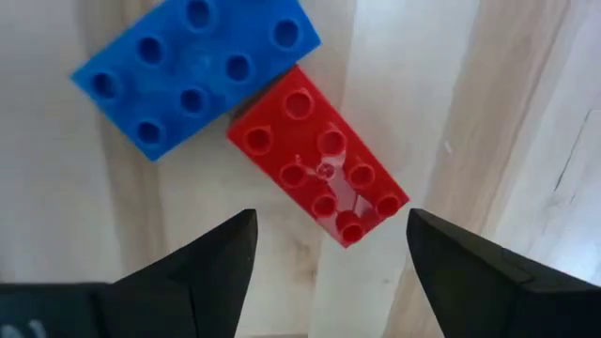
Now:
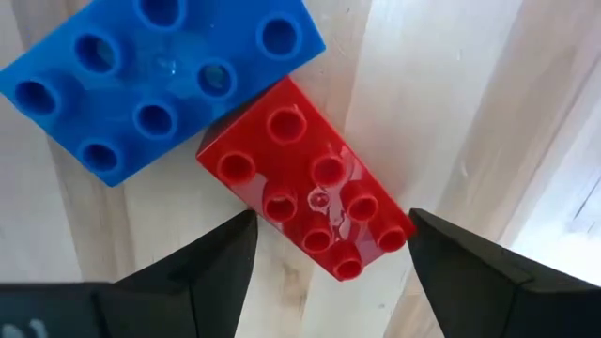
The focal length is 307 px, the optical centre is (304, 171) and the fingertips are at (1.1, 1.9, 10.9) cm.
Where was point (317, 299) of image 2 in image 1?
[326, 272]
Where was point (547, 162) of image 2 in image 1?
[521, 139]
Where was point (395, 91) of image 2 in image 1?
[381, 80]
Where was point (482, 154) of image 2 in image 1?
[463, 132]
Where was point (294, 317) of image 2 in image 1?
[306, 294]
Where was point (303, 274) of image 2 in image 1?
[313, 250]
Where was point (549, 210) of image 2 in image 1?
[530, 182]
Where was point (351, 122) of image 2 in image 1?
[347, 107]
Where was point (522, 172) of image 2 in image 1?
[501, 147]
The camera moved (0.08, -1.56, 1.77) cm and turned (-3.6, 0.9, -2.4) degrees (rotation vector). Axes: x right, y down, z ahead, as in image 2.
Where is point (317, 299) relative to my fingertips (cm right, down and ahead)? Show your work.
In image 1: (326, 272)
Lens distortion: small
Without the rotation = (326, 272) rotated by (3.6, -0.9, 2.4) degrees = (317, 252)
Disparity in y = 252 - 299 = -47 px
Pixels from centre = 252 - 171 = 81 px
Depth = (focal length * move down - pixels from centre * move ahead) / disparity = (307 * (-1.56) - 81 * 1.77) / (-47) = (-478.92 - 143.37) / (-47) = -622.29 / (-47) = 13.2 cm
Right of the camera = (x - centre x) * depth / focal length = (317 - 304) * 13.2 / 307 = 0.6 cm
Down from the camera = (y - centre y) * depth / focal length = (299 - 171) * 13.2 / 307 = 5.5 cm
Offset = (right, down, depth) - fingertips = (0.6, 5.5, 13.2) - (1.1, 1.9, 10.9) = (-0.5, 3.6, 2.3) cm
If I closed now, would that point be between the fingertips? no
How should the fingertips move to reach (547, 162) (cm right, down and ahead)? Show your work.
In image 1: (521, 139)
Lens distortion: small
Without the rotation = (521, 139) rotated by (3.6, -0.9, 2.4) degrees = (517, 129)
Disparity in y = 129 - 162 = -33 px
Pixels from centre = 129 - 171 = -42 px
Depth = (focal length * move down - pixels from centre * move ahead) / disparity = (307 * (-1.56) - (-42) * 1.77) / (-33) = (-478.92 - (-74.34)) / (-33) = -404.58 / (-33) = 12.3 cm
Right of the camera ≈ 9.9 cm
Down from the camera ≈ -0.3 cm
Offset = (right, down, depth) - fingertips = (9.9, -0.3, 12.3) - (1.1, 1.9, 10.9) = (8.8, -2.2, 1.4) cm
If I closed now, would that point be between the fingertips? no
